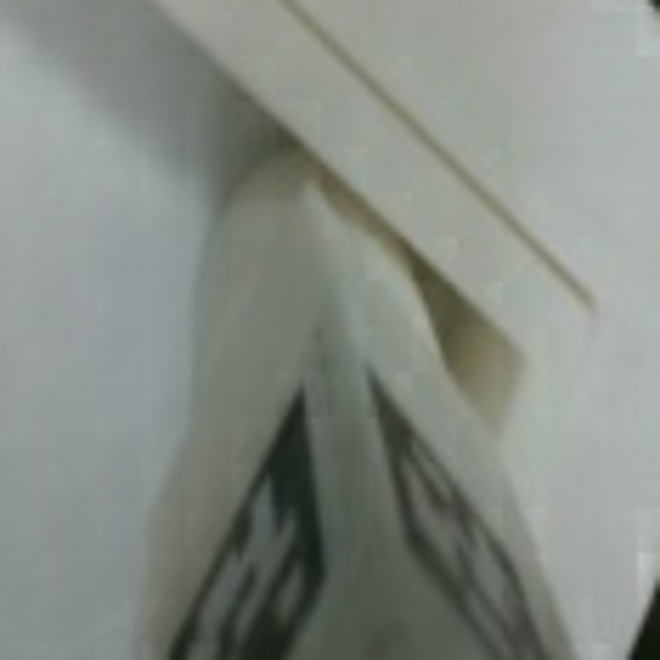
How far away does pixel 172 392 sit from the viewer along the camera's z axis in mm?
137

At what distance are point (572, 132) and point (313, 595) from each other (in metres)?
0.06

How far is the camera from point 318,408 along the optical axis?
0.266 ft

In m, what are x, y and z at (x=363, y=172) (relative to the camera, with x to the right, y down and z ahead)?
(0.004, -0.011, 0.106)

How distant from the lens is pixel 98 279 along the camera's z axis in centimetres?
13.3

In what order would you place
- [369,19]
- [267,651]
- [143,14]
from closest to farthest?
[267,651], [369,19], [143,14]

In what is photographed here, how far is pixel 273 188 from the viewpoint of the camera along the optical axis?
122mm

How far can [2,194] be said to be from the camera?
12.9cm

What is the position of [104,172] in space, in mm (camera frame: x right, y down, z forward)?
(-32, -13, 130)

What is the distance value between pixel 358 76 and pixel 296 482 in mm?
36

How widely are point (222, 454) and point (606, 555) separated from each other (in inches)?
2.38

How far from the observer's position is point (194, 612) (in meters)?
0.09

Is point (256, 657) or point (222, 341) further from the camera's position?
point (222, 341)

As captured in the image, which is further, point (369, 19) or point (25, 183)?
point (25, 183)

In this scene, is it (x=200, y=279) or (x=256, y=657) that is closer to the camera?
(x=256, y=657)

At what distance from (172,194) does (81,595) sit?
0.04 meters

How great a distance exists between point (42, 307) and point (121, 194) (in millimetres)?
15

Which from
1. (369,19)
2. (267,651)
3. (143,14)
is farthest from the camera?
(143,14)

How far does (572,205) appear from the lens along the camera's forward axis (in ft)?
0.36

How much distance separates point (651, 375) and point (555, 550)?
1.8cm

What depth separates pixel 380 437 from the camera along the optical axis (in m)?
0.07

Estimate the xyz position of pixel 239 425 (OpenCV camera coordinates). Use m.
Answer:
(-0.008, 0.005, 0.083)

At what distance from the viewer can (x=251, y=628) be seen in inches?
2.90
